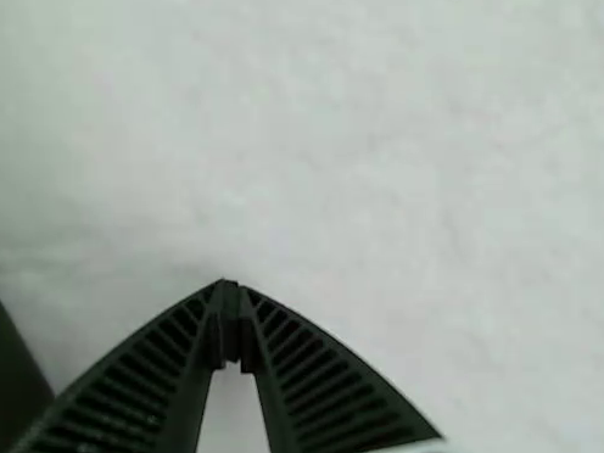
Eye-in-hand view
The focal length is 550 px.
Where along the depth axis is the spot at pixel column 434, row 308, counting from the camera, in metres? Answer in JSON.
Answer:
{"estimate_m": 0.14}
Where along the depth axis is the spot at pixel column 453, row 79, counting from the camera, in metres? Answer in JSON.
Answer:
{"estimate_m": 0.13}
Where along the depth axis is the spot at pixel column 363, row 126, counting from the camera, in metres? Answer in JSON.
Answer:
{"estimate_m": 0.13}
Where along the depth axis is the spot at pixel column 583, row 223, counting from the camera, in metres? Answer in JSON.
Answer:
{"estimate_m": 0.13}
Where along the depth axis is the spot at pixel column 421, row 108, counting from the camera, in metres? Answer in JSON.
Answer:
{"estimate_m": 0.13}
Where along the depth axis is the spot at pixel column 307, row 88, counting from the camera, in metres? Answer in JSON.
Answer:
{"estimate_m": 0.13}
